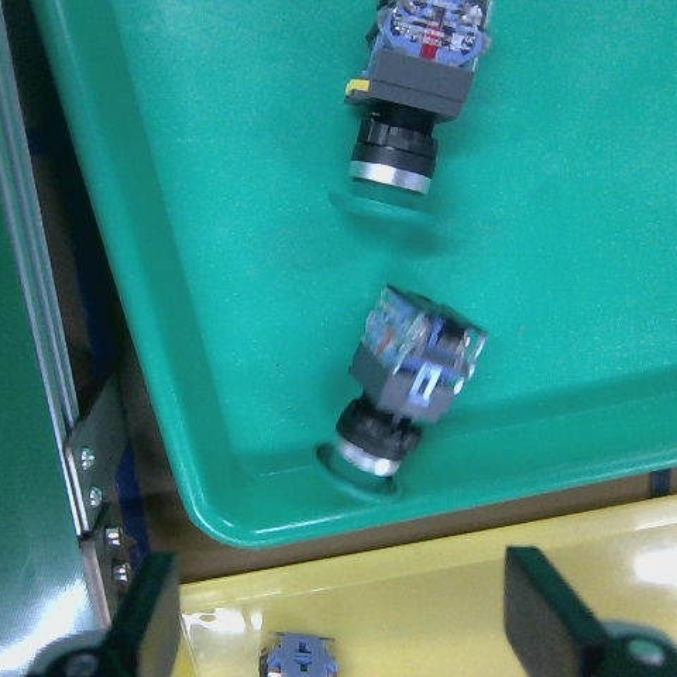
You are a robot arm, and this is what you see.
1. How far ahead, along the approach direction, is the green tray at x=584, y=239 from the gripper fingers?
(A) 5 centimetres
(B) 11 centimetres
B
2. am i left of the green tray
(A) Yes
(B) No
A
3. In this wrist-cam shot, should you move up or down to point straight at the green tray?
(A) up
(B) down
A
